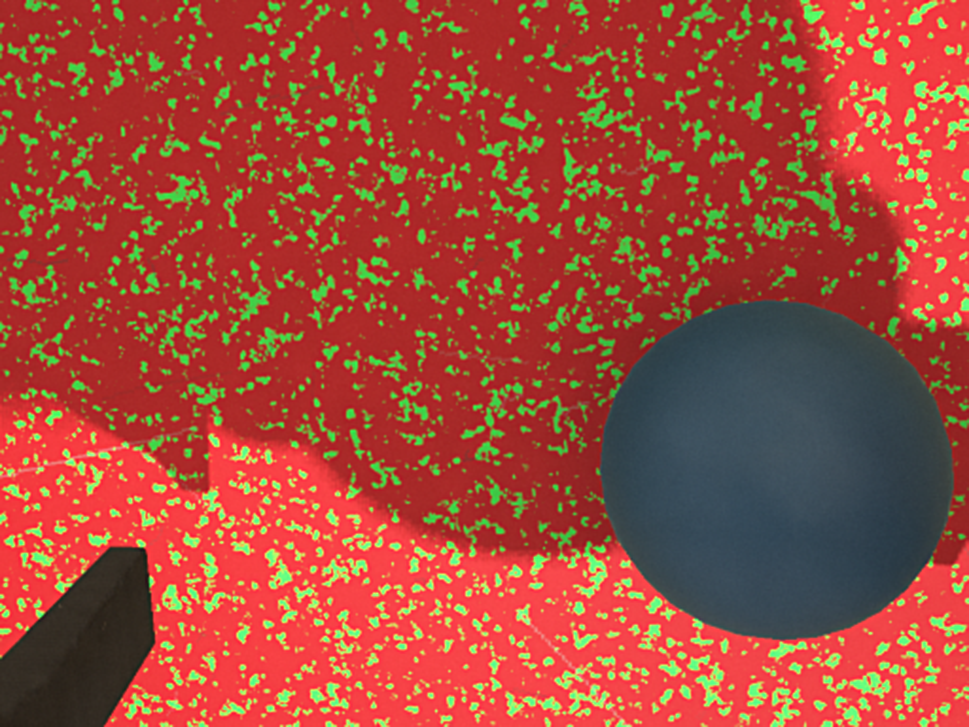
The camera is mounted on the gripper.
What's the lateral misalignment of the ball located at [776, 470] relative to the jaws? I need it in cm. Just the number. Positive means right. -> 1.9
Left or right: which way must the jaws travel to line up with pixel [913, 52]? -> right
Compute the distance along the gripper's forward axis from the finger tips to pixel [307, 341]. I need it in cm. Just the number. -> 3.2
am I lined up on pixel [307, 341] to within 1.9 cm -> nope
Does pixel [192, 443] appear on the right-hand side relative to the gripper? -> nope
